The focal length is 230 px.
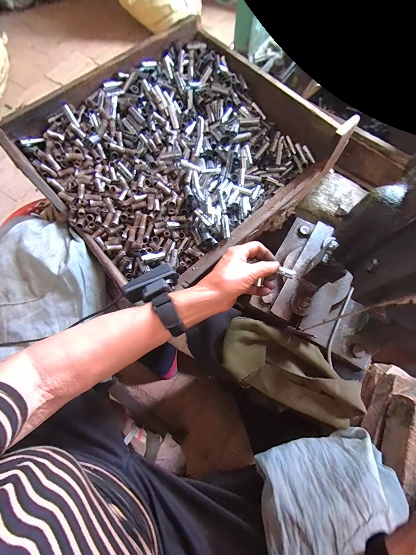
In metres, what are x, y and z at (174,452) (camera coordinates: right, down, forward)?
(-0.070, 0.373, 0.471)

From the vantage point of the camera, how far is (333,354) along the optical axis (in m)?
0.369

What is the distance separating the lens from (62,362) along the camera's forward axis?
248 mm

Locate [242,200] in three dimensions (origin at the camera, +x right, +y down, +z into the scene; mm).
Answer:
(63, -140, 425)

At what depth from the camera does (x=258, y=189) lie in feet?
1.455

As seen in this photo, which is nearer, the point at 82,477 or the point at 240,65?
the point at 82,477

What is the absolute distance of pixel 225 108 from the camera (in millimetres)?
460

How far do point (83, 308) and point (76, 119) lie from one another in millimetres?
327

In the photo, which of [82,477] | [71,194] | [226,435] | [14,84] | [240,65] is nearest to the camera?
[82,477]

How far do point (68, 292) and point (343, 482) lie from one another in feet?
1.587

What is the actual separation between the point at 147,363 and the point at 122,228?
0.427 meters

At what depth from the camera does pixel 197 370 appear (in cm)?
74.8

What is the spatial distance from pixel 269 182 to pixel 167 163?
0.643 ft

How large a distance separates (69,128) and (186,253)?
0.291 metres

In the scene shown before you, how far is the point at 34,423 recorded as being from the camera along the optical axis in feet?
0.794

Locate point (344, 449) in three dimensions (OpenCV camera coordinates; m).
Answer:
(0.215, 0.270, 0.339)

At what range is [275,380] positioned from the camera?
35.1cm

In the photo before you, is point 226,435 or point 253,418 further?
point 226,435

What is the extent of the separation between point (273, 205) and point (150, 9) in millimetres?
1609

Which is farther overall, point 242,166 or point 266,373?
point 242,166

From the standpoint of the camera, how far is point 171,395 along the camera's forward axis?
0.732 m

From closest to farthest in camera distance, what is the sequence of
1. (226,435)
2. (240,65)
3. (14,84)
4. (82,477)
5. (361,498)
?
(82,477), (361,498), (240,65), (226,435), (14,84)

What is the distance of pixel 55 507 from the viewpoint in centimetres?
19.2
